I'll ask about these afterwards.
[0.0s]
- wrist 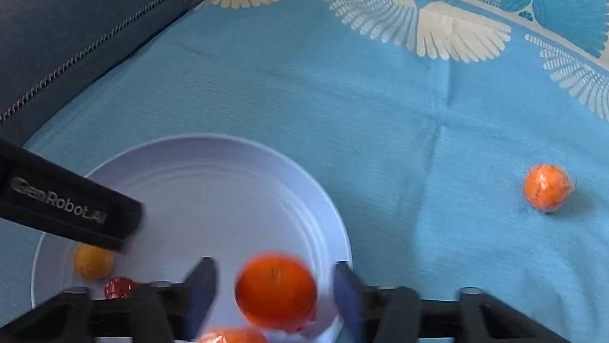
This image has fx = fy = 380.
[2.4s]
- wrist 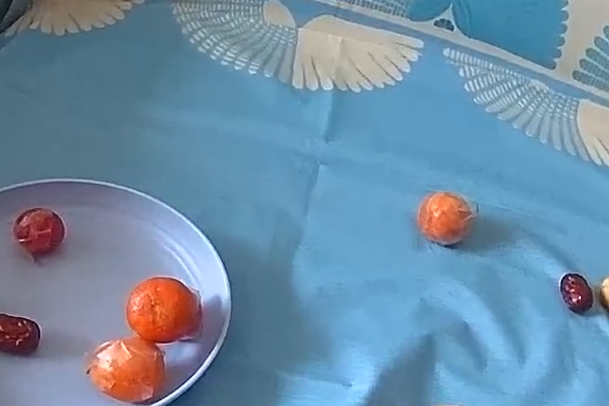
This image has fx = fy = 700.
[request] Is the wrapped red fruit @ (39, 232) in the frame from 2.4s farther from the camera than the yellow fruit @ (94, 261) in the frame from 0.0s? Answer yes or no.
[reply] Yes.
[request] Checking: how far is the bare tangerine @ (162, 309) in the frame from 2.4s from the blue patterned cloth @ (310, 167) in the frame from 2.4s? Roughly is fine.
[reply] 22 centimeters.
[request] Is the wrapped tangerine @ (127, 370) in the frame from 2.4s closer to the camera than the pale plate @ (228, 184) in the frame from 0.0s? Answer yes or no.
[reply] No.
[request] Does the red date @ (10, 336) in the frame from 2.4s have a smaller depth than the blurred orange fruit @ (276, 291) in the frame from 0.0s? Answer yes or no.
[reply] No.
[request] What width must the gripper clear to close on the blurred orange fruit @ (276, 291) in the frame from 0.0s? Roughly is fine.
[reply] 4 centimeters.
